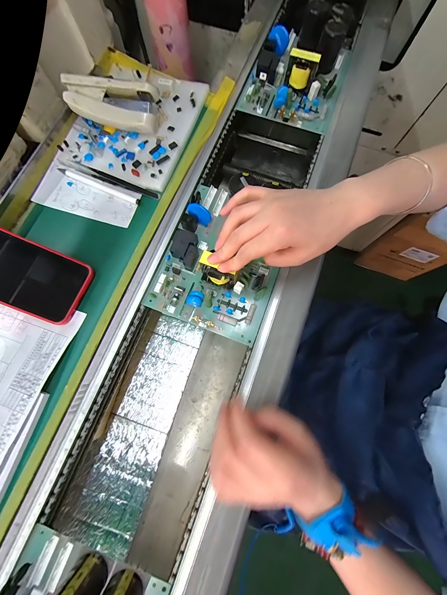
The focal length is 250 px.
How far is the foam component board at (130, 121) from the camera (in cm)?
34.7
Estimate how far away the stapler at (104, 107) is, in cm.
32.6
